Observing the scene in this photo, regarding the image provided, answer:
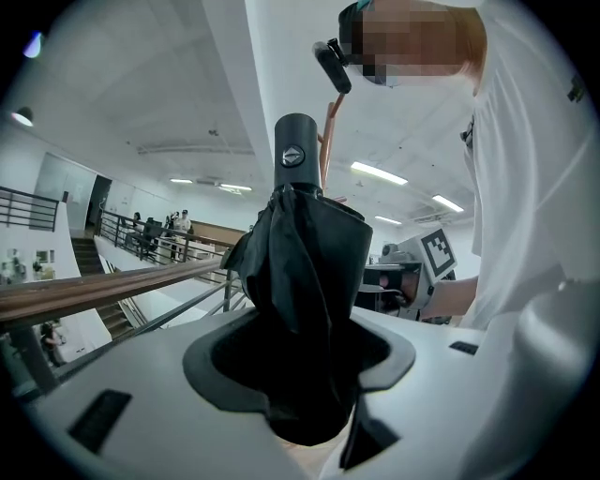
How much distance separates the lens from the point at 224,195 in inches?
251.39

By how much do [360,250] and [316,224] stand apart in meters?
0.032

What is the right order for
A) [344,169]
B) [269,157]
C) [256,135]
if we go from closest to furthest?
[256,135]
[269,157]
[344,169]

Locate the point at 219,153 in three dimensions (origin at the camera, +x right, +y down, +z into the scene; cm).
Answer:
(-272.3, -280.1, 395.9)

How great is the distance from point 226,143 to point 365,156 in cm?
400.7

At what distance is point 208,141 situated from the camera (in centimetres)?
335.0

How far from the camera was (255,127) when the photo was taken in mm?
1228

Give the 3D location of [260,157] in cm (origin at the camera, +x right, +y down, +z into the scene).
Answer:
(-58.1, -112.4, 182.4)

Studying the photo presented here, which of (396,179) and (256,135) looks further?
(396,179)

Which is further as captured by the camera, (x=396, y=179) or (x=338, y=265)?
(x=396, y=179)

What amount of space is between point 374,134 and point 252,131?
2.698 m

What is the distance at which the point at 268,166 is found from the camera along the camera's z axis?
6.633 ft

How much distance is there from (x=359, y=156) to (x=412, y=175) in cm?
170.4

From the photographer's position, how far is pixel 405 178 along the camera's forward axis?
347.9 cm

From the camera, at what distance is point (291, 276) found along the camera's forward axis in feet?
0.260

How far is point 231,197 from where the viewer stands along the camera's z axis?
6.486 metres

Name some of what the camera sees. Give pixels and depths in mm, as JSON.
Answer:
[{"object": "folded umbrella", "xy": [309, 271], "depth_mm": 79}]

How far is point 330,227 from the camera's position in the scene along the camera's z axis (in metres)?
0.084
